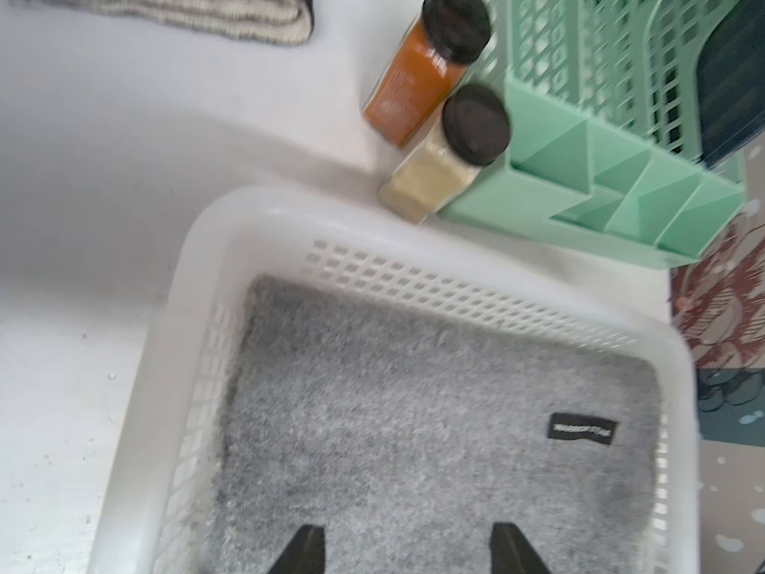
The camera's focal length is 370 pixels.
For the fingertips to be even with the scarf located at (420, 415), the arm must advance 117 millimetres.
I need to move sideways to line up with the scarf located at (420, 415), and the move is 6 millimetres to the right.
